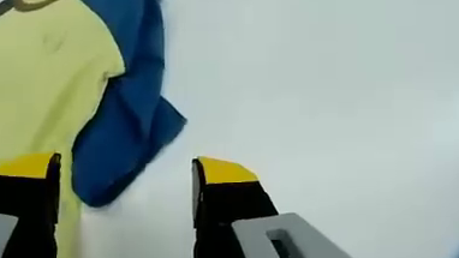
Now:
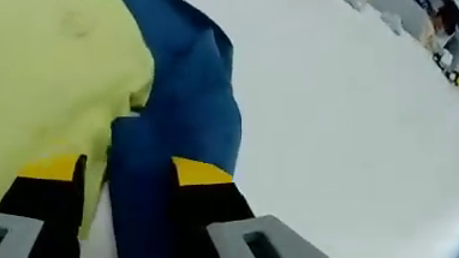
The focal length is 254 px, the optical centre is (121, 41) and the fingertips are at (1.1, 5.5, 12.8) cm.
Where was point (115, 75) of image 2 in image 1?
[90, 63]
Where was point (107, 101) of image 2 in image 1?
[88, 88]
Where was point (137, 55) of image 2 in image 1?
[103, 41]
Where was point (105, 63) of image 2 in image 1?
[81, 61]
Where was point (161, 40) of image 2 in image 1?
[121, 19]
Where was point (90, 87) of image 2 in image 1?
[75, 84]
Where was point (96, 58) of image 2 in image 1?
[74, 61]
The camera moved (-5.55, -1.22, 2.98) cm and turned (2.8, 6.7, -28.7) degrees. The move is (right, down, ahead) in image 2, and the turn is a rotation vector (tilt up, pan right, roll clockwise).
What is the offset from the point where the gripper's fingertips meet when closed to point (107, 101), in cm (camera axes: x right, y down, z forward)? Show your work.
Match in image 1: (88, 88)
Lens distortion: small
Without the rotation = (88, 88) rotated by (-2.8, -6.7, 28.7) degrees = (35, 72)
Disparity in x = 35 − 107 = -72 px
Pixels from centre = 35 − 121 = -86 px
Depth = (focal length × move right − pixels from centre × move ahead) ÷ disparity = (254 × (-5.55) − (-86) × 2.98) ÷ (-72) = (-1409.7 − (-256.28)) ÷ (-72) = -1153.42 ÷ (-72) = 16.0 cm
Right of the camera = (x − centre x) × depth ÷ focal length = (107 − 121) × 16.0 ÷ 254 = -0.9 cm
Down from the camera = (y − centre y) × depth ÷ focal length = (101 − 41) × 16.0 ÷ 254 = 3.8 cm
From the fingertips = (right, down, depth) − fingertips = (-0.9, 3.8, 16.0) − (1.1, 5.5, 12.8) = (-2.0, -1.7, 3.2) cm
Between the fingers? no
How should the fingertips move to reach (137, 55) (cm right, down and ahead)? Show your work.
Match in image 1: (103, 41)
Lens distortion: small
Without the rotation = (103, 41) rotated by (-2.8, -6.7, 28.7) degrees = (73, 37)
Disparity in x = 73 − 137 = -64 px
Pixels from centre = 73 − 121 = -48 px
Depth = (focal length × move right − pixels from centre × move ahead) ÷ disparity = (254 × (-5.55) − (-48) × 2.98) ÷ (-64) = (-1409.7 − (-143.04)) ÷ (-64) = -1266.66 ÷ (-64) = 19.8 cm
Right of the camera = (x − centre x) × depth ÷ focal length = (137 − 121) × 19.8 ÷ 254 = 1.2 cm
Down from the camera = (y − centre y) × depth ÷ focal length = (55 − 41) × 19.8 ÷ 254 = 1.1 cm
From the fingertips = (right, down, depth) − fingertips = (1.2, 1.1, 19.8) − (1.1, 5.5, 12.8) = (0.1, -4.4, 7.0) cm
Between the fingers? no
